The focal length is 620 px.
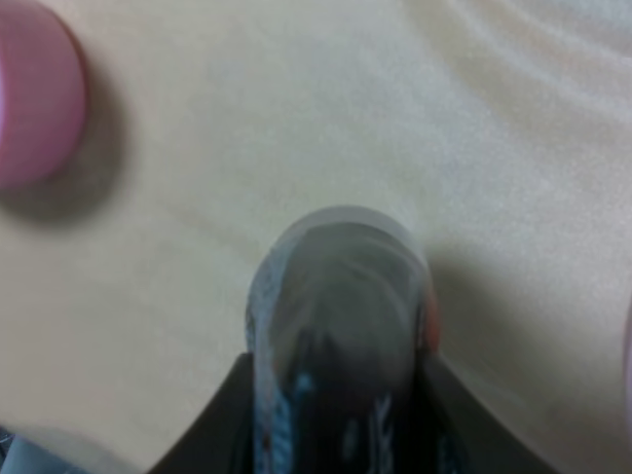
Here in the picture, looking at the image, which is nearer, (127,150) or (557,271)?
(557,271)

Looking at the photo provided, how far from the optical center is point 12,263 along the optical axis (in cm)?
28.8

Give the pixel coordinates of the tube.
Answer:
(337, 321)

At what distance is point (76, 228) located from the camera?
276 mm

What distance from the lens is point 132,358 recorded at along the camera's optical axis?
0.936ft

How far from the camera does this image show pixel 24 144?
23.4 cm

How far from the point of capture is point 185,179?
25.9cm

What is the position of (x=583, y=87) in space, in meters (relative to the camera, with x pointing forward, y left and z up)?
(0.217, -0.092, 0.051)

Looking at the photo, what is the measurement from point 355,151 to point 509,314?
0.086 meters

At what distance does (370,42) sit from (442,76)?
0.029 metres

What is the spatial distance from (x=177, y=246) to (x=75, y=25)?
9.7 centimetres

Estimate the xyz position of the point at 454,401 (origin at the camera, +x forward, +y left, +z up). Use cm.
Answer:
(9.1, -2.0, -2.4)

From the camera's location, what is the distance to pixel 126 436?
11.63 inches

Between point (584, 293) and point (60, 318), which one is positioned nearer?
point (584, 293)

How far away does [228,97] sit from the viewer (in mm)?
246

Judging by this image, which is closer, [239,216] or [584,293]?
[584,293]

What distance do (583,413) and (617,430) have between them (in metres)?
0.014

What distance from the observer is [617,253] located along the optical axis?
0.228m
